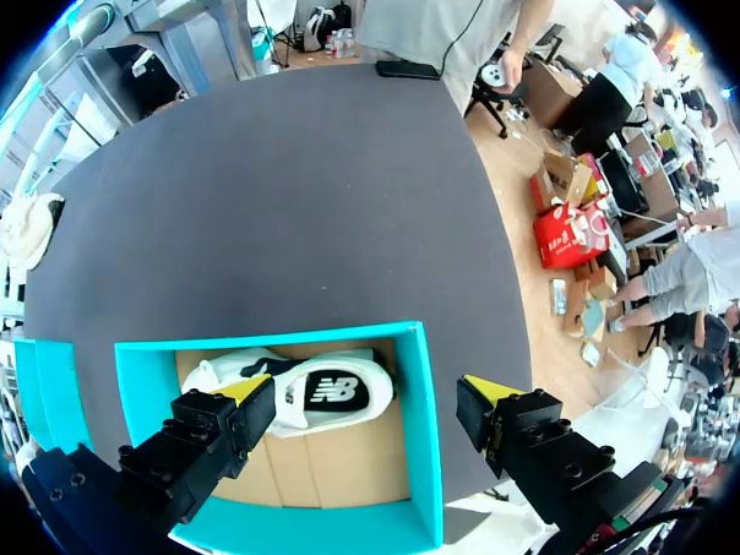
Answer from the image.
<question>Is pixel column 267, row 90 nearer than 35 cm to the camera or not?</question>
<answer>No.</answer>
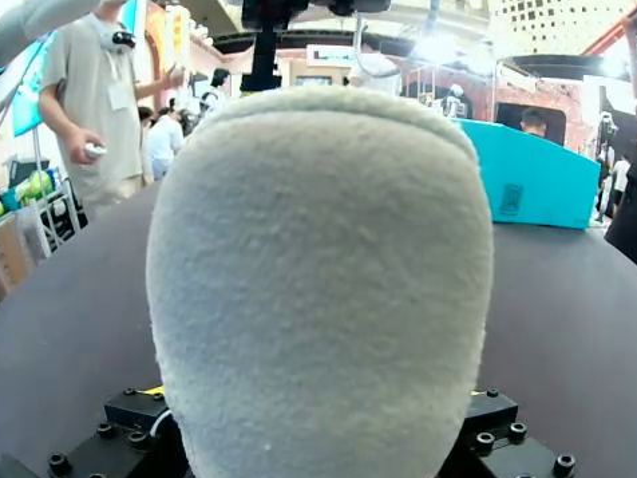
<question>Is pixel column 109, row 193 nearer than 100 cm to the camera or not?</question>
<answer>Yes.</answer>
